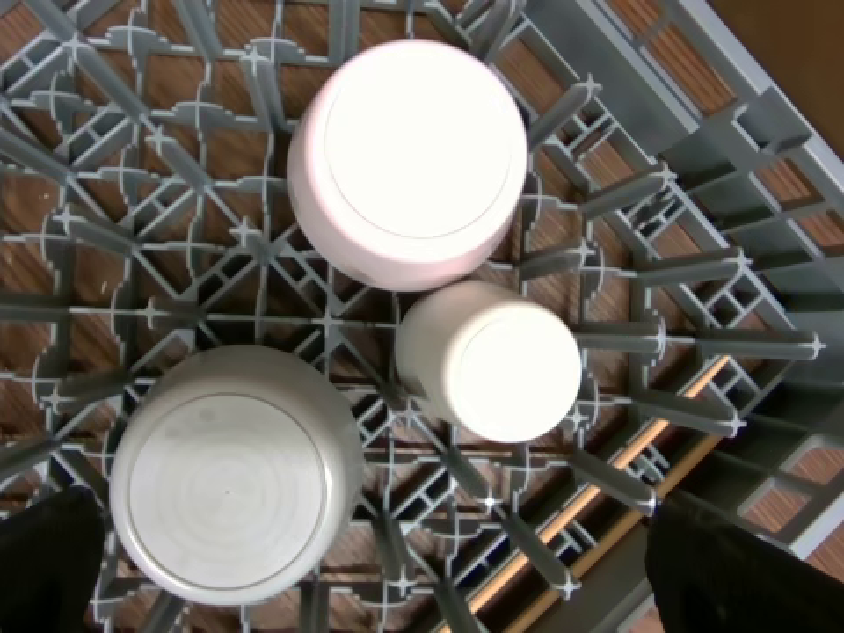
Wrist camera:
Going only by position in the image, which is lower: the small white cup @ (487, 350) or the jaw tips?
the jaw tips
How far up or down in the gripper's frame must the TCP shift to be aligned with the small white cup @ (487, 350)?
38 millimeters down
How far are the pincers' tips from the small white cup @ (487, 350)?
137 millimeters
